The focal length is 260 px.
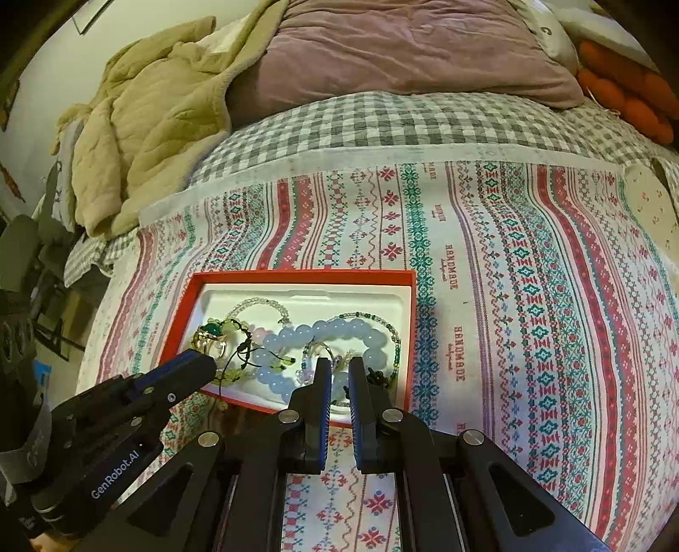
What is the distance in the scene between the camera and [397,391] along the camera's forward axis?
0.133 metres

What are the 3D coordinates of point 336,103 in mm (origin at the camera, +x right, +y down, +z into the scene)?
(-6, -323, 348)

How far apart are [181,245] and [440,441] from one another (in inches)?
16.00

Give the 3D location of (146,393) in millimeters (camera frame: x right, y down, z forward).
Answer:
(-98, 48, 99)

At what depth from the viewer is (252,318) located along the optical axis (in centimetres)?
18.6

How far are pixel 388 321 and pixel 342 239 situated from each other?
0.370ft

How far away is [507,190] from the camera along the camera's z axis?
0.229 metres

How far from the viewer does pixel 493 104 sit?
0.276m

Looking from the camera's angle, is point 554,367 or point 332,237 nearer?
point 554,367

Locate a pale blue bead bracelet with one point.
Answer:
[335, 329]

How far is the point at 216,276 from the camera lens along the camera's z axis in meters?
0.195

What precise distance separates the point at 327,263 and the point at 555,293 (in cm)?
20.2

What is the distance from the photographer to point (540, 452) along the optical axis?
112 mm

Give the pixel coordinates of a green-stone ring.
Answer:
(210, 329)

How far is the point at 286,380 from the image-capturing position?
153 mm

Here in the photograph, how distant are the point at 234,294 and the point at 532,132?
0.415 metres

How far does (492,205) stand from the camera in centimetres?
23.0

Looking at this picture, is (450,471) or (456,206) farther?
(456,206)
